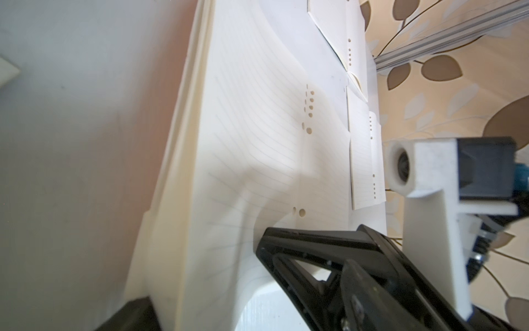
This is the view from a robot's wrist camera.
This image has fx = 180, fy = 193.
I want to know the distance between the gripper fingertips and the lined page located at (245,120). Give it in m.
0.082
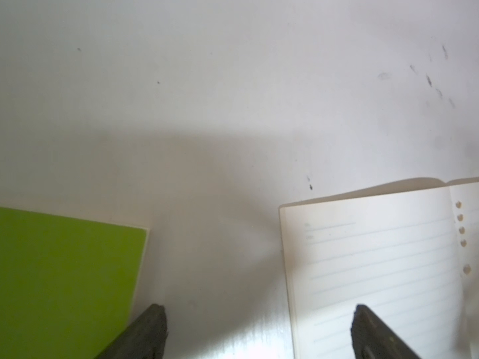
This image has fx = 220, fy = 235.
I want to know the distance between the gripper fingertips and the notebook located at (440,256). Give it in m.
0.151
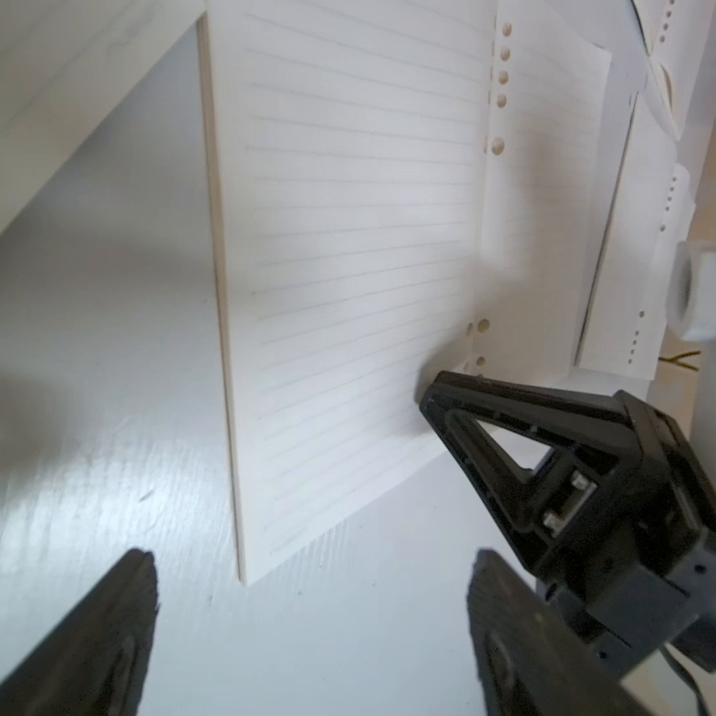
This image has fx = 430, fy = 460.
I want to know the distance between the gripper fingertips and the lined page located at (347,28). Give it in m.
0.153
